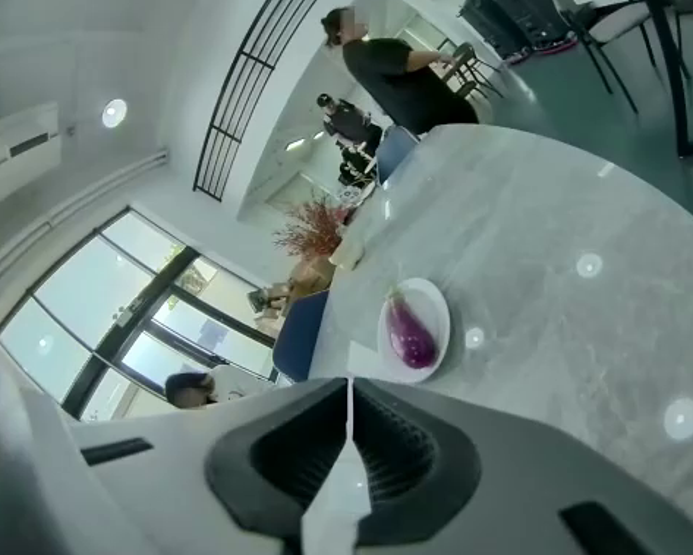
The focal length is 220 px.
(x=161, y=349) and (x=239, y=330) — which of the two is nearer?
(x=161, y=349)

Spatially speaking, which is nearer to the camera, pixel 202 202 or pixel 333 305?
pixel 333 305

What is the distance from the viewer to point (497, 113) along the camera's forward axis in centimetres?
175.4

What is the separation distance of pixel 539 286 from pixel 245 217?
564.1cm

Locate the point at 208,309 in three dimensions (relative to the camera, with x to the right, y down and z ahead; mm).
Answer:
(-2498, 589, 3664)

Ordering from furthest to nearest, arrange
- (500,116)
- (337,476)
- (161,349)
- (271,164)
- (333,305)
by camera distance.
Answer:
1. (271,164)
2. (161,349)
3. (500,116)
4. (333,305)
5. (337,476)

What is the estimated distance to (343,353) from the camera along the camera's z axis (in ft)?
1.51

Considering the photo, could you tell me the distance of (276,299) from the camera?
12.076 feet

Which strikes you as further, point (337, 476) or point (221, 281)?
point (221, 281)

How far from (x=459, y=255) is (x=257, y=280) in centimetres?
458.7

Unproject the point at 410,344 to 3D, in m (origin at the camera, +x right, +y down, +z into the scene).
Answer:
(0.069, 0.073, 0.228)

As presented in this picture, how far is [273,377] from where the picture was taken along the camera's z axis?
372.8cm

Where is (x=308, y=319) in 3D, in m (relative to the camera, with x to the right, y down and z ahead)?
(-0.126, 0.140, 0.720)

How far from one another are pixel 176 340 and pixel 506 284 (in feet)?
13.69

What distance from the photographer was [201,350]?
3.20 m

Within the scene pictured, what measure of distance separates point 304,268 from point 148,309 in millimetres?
2786

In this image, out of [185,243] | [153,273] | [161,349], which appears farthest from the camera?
[185,243]

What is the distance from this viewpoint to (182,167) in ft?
13.84

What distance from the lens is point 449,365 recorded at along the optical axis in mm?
225

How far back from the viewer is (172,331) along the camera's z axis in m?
3.05

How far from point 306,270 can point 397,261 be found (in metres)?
3.58

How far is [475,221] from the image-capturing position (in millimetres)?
305

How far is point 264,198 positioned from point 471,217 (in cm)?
656.1
